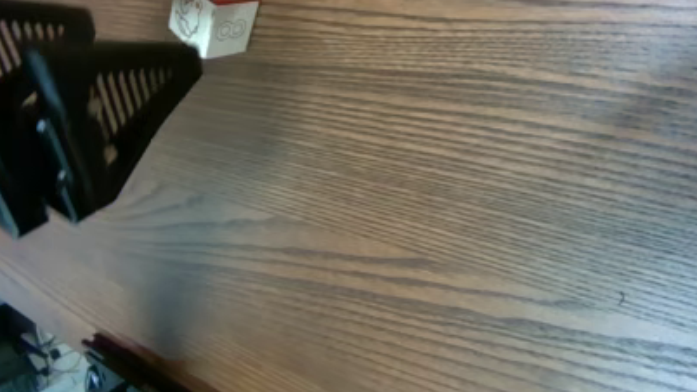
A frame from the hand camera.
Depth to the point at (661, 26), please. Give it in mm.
around 180 mm
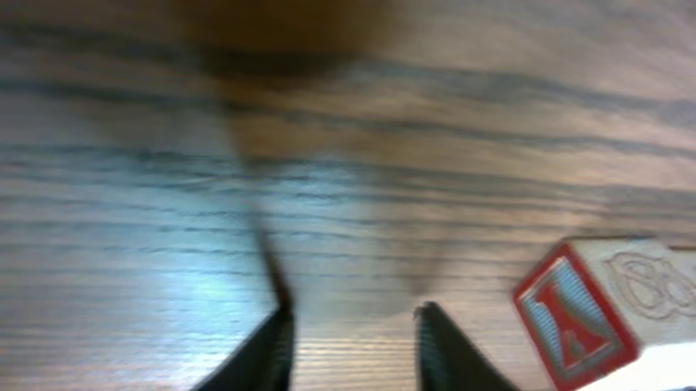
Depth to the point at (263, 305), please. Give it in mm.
around 91 mm
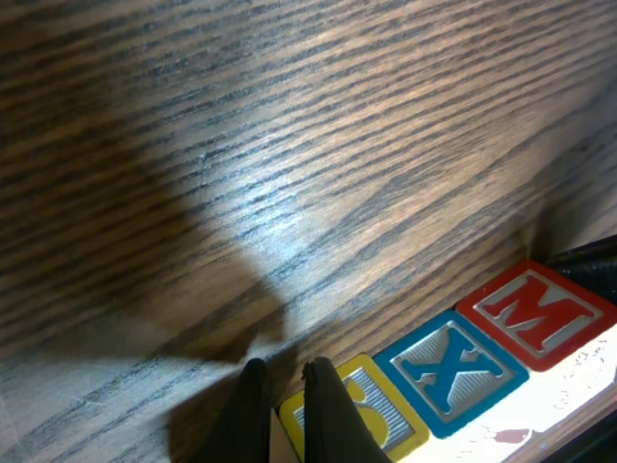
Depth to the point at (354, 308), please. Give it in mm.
around 109 mm
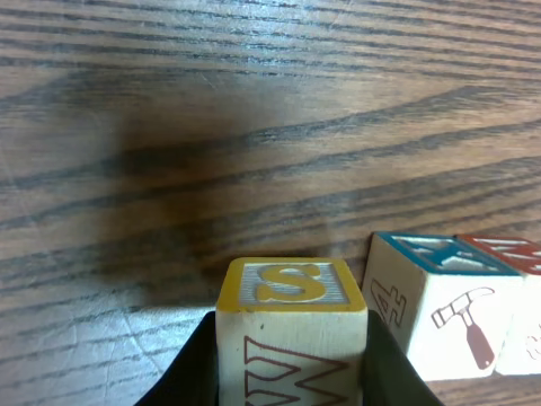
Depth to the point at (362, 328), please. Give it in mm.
around 74 mm
